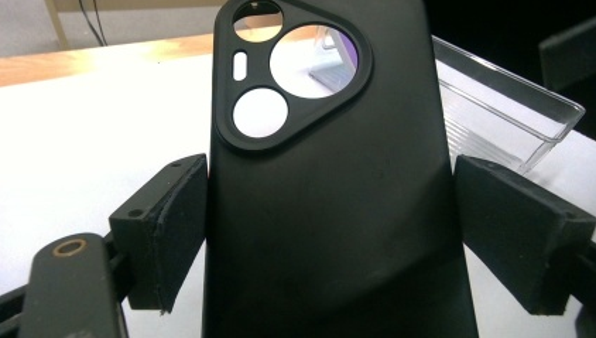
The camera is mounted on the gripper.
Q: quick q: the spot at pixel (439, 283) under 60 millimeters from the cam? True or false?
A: False
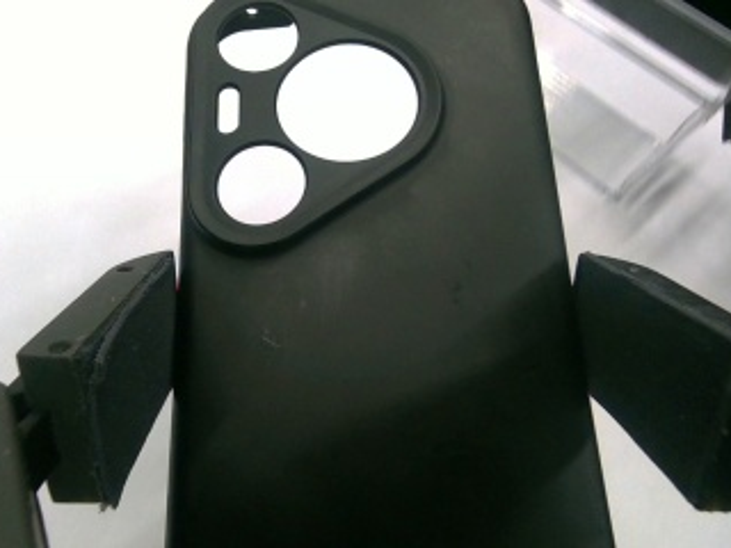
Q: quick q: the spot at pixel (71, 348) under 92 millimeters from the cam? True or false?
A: True
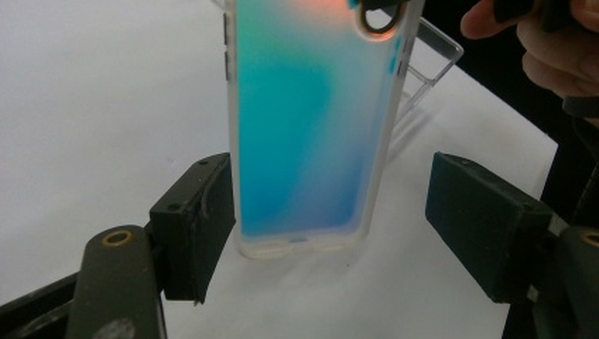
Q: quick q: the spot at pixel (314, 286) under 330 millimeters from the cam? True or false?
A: True
